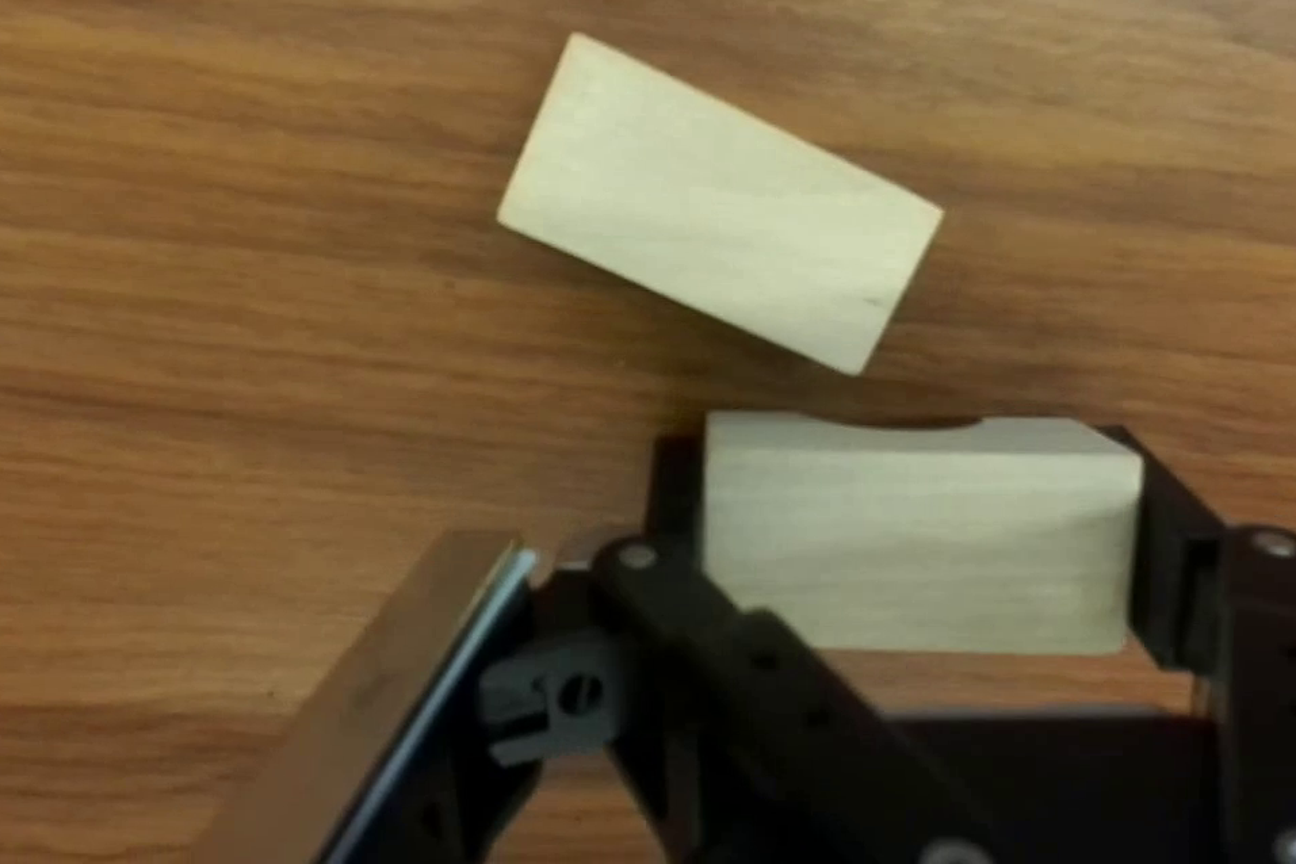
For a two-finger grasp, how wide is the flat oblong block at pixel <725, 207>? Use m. About 0.030 meters.
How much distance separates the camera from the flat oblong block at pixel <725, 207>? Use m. About 0.150 meters.
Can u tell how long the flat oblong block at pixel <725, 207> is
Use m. About 0.062 meters.
